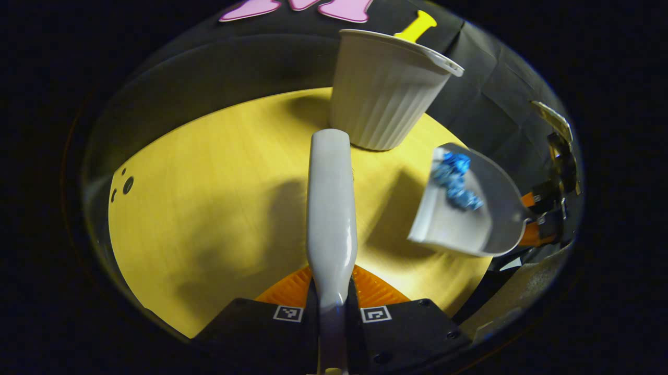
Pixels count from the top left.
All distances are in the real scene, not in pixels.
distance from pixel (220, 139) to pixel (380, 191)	0.28 meters
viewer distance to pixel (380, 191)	0.23 meters
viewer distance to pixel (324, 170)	0.13 meters
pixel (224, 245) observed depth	0.15 meters
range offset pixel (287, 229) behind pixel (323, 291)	0.09 meters
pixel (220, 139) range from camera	0.23 meters
